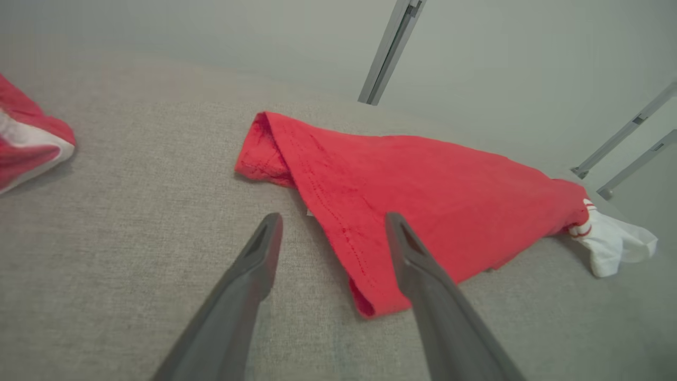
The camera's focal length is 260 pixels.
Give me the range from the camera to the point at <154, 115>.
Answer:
21.7 centimetres
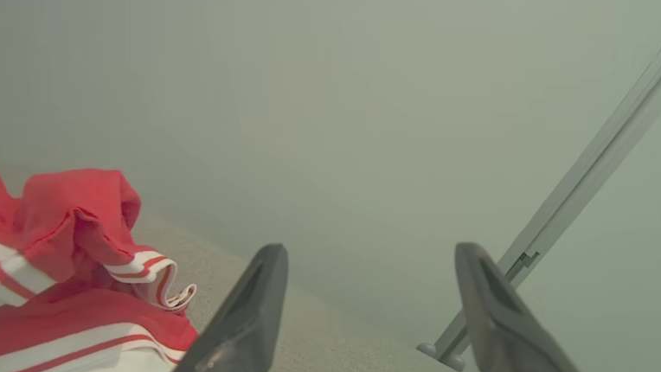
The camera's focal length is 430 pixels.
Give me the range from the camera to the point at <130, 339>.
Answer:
23.9 centimetres
